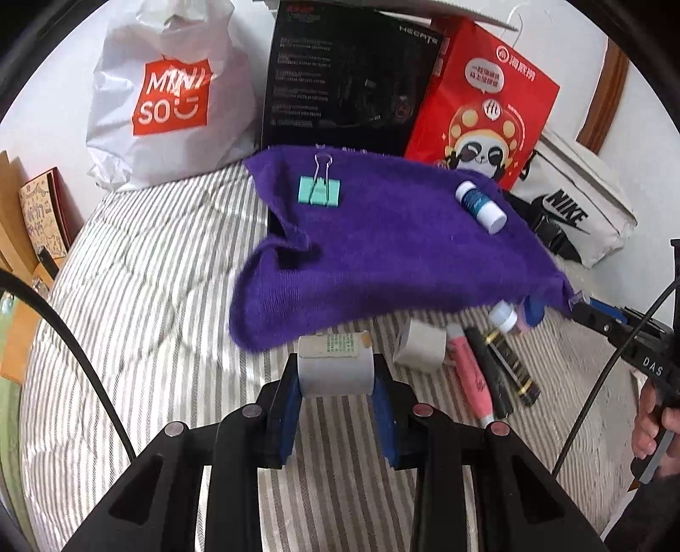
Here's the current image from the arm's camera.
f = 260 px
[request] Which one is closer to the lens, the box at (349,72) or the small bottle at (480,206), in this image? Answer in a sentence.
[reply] Checking the box at (349,72) against the small bottle at (480,206), the one with less depth is the box.
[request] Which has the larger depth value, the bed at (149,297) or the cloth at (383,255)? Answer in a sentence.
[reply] Measured from the camera, the farther of the bed at (149,297) and the cloth at (383,255) is the cloth.
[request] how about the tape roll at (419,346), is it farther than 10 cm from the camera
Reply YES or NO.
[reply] YES
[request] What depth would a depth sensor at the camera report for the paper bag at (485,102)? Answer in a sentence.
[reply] The z-distance from the camera to the paper bag at (485,102) is 25.3 cm.
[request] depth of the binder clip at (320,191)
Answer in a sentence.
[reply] The camera is separated from the binder clip at (320,191) by 25.2 cm.
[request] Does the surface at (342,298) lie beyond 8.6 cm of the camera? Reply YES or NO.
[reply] YES
